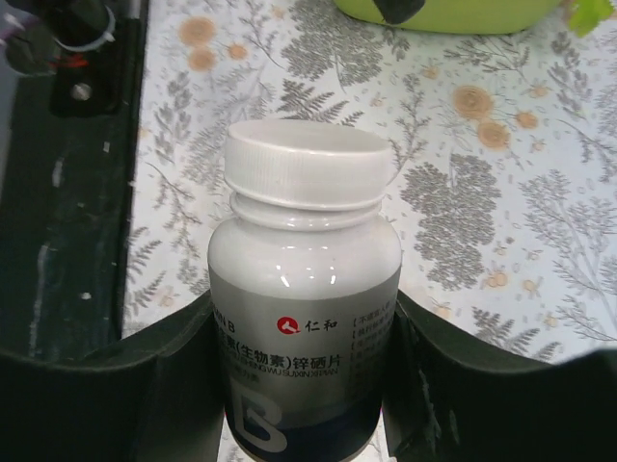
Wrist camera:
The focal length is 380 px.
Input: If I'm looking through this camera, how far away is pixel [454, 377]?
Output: 6.4 centimeters
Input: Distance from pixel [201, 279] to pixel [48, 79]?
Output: 28.7 centimeters
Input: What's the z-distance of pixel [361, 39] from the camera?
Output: 40.2 centimeters
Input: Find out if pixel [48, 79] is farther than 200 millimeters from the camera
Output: yep
